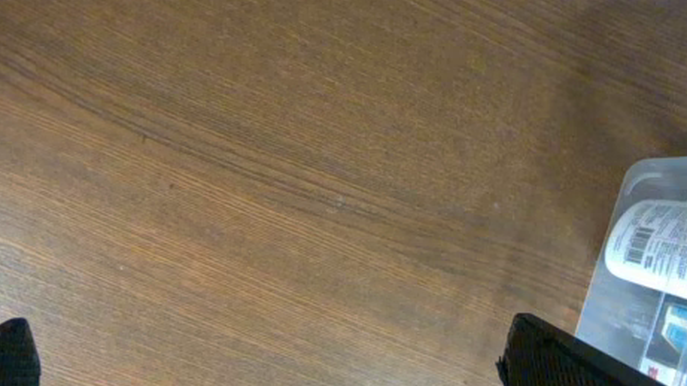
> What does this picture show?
A mostly bare brown wood-grain surface with a clear plastic bin holding a white labelled bottle and other items at the right edge, and black gripper parts at the bottom.
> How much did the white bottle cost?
Can't tell from the photo.
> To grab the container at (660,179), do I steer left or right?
Right
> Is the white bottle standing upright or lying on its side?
It is lying on its side.
